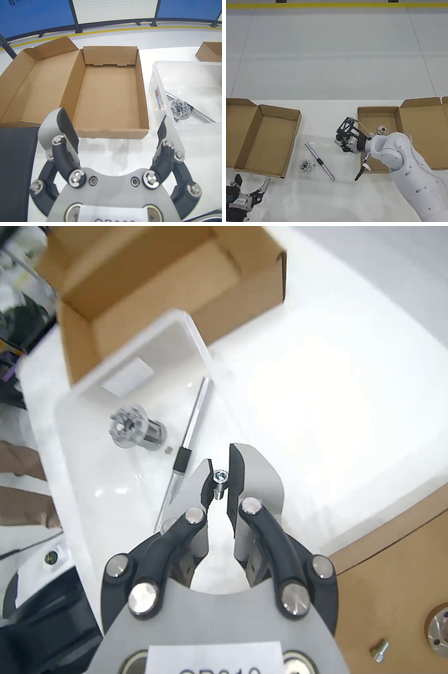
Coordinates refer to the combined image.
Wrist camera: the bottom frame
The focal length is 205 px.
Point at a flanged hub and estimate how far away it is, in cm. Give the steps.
Position in the image: (132, 431)
Edges: (136, 446), (140, 407)
Size in the image = sqrt((140 - 136)^2 + (446 - 407)^2) = 39 px
Real size ≈ 5.1 cm
Distance = focal length * real size / size in the image = 205 * 5.1 / 39 = 26.8 cm
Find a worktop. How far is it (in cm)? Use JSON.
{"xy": [345, 375], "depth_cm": 24.4}
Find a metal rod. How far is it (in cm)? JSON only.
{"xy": [192, 426], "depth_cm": 28.0}
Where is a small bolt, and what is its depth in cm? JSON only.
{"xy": [220, 480], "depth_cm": 12.2}
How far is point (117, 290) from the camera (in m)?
0.360
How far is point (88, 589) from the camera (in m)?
0.295
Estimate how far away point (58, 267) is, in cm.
34.6
